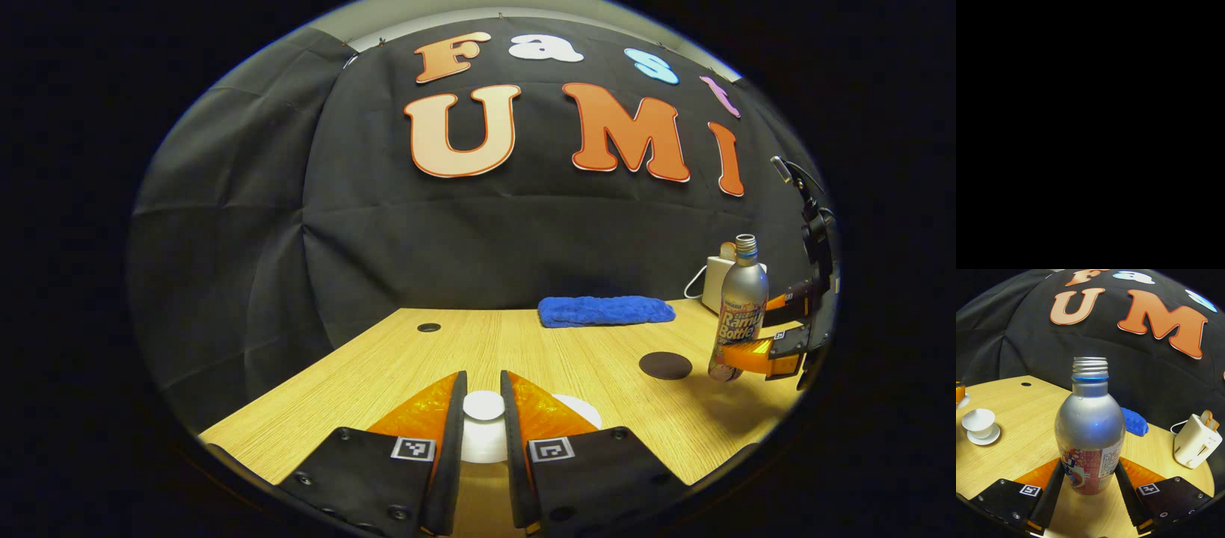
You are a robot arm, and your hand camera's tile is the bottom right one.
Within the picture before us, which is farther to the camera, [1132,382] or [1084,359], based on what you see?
[1132,382]

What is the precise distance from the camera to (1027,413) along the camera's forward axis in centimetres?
30.8

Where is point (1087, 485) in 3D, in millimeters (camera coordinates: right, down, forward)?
(-3, 95, 96)

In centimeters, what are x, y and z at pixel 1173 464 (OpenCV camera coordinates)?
(25.6, 20.9, 25.1)

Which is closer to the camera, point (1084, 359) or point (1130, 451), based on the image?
point (1084, 359)

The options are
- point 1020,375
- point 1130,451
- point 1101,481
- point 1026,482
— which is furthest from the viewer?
point 1020,375

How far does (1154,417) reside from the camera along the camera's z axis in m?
0.443

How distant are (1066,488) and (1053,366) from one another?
53.2 cm

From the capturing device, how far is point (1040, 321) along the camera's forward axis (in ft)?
1.397

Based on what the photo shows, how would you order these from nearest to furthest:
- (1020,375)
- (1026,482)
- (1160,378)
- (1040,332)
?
(1026,482) → (1160,378) → (1040,332) → (1020,375)

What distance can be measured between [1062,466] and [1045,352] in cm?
55.2

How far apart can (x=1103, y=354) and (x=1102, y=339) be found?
6.4 centimetres

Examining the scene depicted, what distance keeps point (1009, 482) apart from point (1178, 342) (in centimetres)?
52.9

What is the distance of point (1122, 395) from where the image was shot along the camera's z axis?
0.458m

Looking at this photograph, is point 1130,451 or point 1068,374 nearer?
point 1130,451

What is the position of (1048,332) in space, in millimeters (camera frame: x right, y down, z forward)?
(-192, -376, 443)

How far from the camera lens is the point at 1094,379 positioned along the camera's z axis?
0.072m

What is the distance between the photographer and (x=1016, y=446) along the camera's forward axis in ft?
0.634

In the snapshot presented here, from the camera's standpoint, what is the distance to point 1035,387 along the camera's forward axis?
487mm

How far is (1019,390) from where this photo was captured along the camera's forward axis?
42.8cm

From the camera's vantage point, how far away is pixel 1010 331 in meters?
0.459

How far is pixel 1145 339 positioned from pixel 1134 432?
0.366 metres

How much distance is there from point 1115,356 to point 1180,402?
1.058 feet
